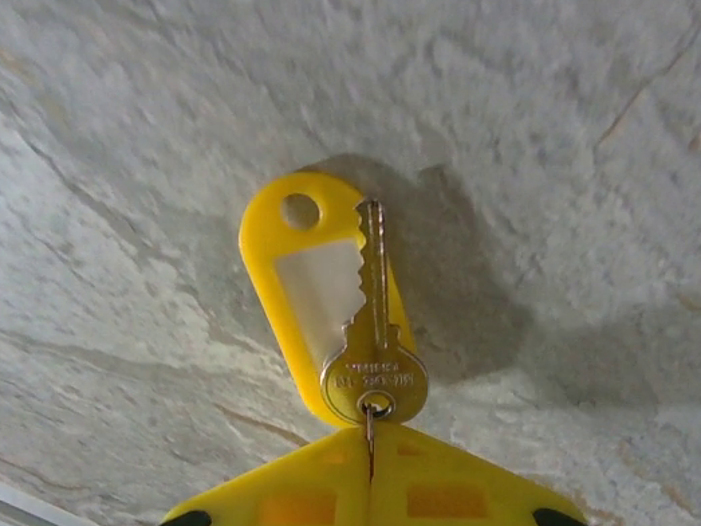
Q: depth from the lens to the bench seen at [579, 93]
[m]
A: 0.068 m
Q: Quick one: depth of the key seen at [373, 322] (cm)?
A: 8.6 cm
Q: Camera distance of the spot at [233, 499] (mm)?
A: 68 mm
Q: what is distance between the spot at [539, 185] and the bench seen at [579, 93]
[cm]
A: 1.4 cm
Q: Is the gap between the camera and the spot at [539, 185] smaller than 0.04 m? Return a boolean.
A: false
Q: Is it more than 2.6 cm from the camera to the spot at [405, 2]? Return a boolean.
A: true
